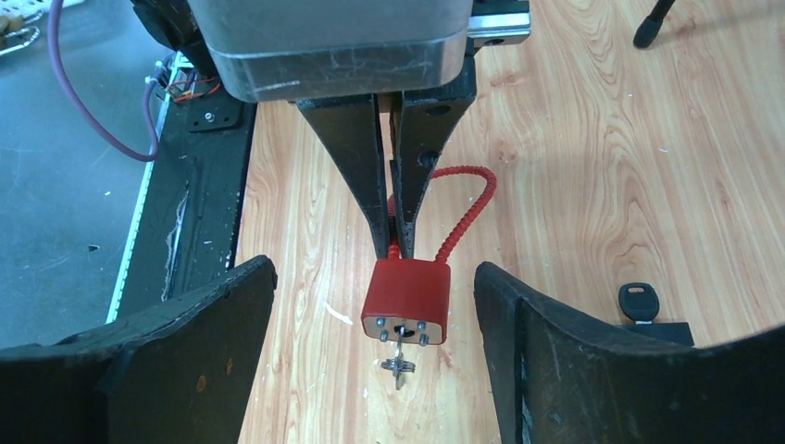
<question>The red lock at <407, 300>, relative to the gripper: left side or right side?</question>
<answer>right</answer>
